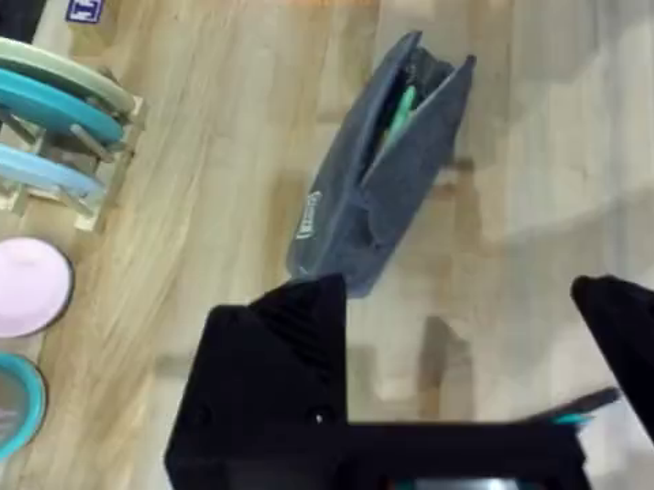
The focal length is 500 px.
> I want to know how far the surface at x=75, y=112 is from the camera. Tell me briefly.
The camera sees the surface at x=75, y=112 at a depth of 35.3 centimeters.
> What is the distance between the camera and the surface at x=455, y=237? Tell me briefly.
The surface at x=455, y=237 is at a depth of 43.3 centimeters.
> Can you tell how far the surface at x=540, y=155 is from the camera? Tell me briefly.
The surface at x=540, y=155 appears at a camera distance of 45.8 centimeters.
